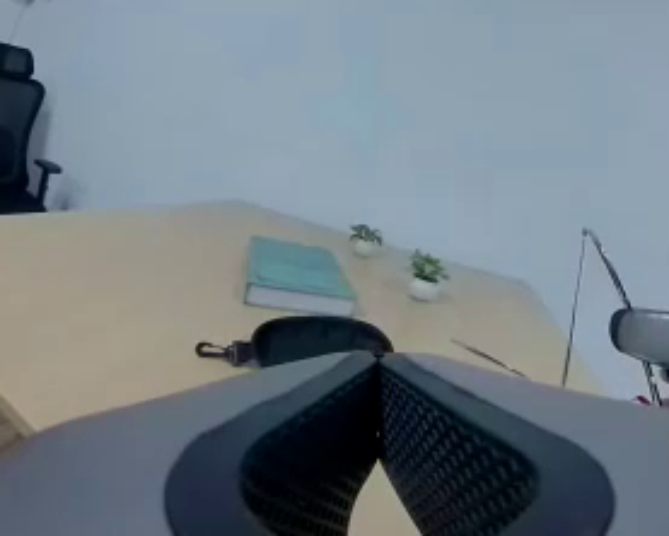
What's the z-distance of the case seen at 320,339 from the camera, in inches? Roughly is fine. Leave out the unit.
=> 18
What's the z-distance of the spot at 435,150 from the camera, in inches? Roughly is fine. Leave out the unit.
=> 43
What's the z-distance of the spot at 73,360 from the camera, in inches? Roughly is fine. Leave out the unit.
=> 13
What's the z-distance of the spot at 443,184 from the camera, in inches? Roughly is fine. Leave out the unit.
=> 44
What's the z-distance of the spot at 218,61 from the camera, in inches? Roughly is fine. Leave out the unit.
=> 50
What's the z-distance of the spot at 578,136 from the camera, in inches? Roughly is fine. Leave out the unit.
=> 37
